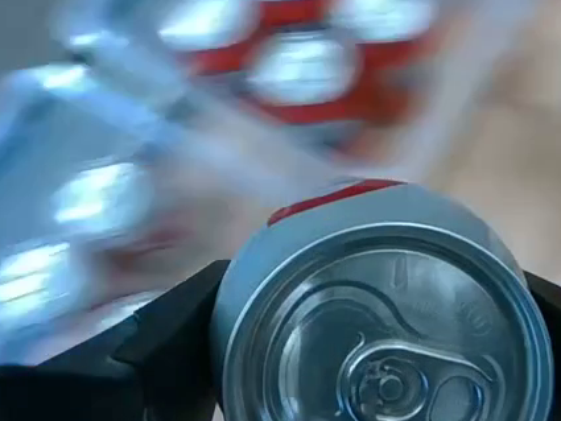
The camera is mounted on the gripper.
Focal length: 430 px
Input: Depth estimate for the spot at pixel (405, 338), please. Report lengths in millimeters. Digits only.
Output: 76
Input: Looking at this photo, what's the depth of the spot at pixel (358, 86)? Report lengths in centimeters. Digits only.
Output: 28.6
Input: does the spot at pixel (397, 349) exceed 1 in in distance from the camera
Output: Yes
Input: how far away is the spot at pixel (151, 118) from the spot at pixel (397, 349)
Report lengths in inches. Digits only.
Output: 15.4
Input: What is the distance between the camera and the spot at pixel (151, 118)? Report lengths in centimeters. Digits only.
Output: 42.1
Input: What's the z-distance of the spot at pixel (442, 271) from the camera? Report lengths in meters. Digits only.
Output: 0.076
